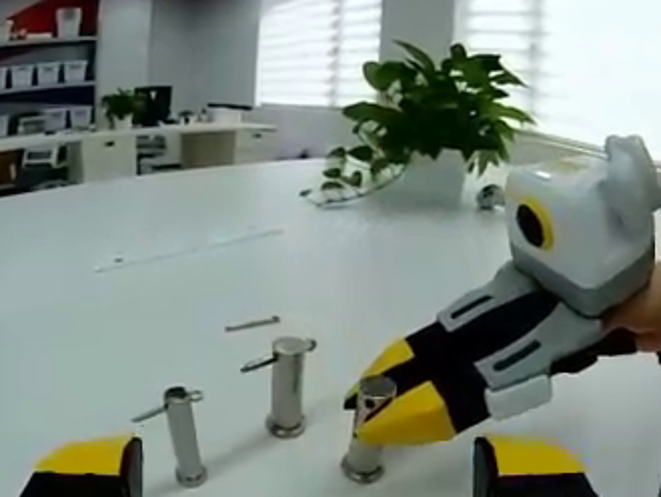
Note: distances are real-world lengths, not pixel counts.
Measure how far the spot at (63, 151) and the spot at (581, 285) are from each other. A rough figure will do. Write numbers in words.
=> Four hundred sixty-nine centimetres
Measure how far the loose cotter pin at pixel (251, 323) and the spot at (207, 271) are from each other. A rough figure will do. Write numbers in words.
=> Fourteen centimetres
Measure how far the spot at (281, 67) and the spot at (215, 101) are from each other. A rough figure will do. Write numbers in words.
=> One hundred thirty-five centimetres
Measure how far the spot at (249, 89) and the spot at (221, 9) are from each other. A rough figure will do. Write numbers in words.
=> One hundred thirty centimetres
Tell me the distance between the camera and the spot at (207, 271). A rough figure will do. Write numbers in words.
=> Forty-eight centimetres
